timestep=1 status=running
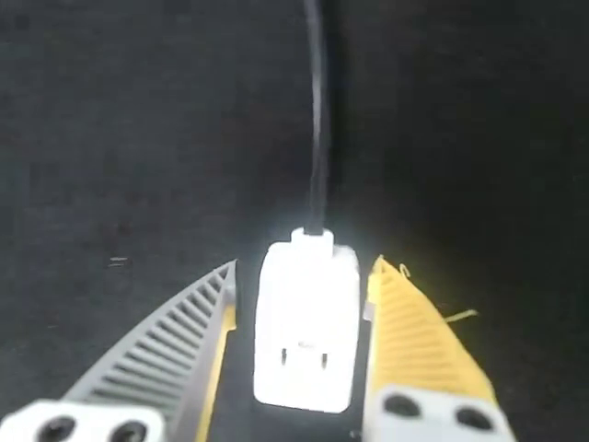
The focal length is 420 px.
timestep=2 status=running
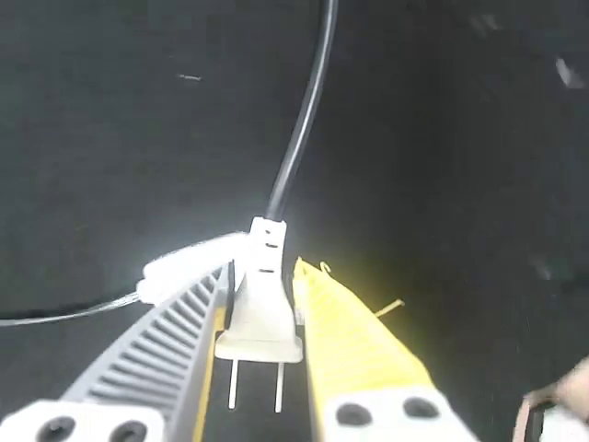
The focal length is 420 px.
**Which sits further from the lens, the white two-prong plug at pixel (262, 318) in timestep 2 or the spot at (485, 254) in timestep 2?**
spot at (485, 254) in timestep 2

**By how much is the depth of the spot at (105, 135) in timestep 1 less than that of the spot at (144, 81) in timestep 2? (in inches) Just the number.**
3.6

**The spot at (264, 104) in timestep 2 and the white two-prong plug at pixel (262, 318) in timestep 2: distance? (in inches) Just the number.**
4.9

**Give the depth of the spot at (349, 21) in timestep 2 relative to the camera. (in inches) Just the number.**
8.3

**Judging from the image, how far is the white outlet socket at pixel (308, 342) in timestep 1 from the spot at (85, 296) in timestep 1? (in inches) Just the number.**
2.9

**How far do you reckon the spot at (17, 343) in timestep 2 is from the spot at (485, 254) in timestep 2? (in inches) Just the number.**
9.6

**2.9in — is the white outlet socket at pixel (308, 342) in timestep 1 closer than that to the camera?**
No.

